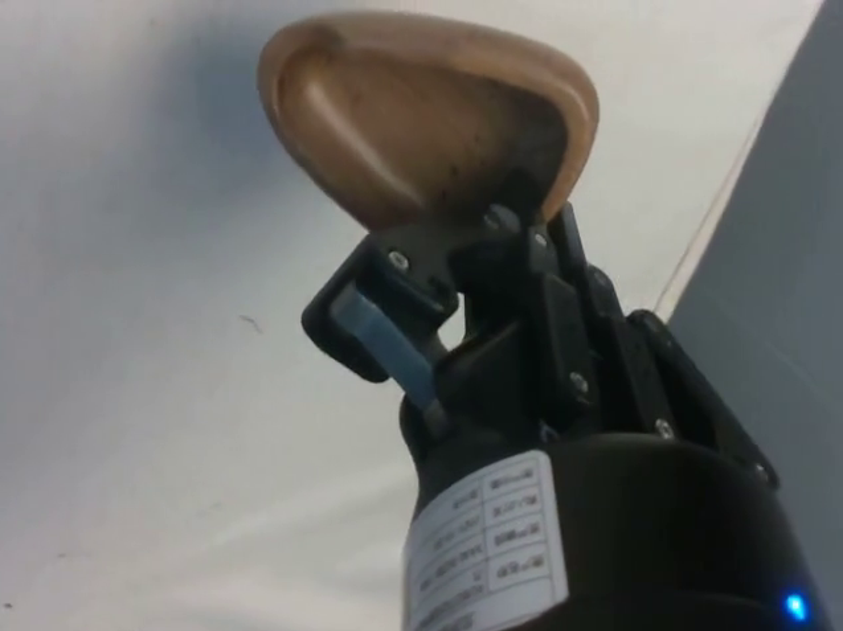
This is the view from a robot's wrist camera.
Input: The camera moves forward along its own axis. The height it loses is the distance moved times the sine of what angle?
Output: 41°.
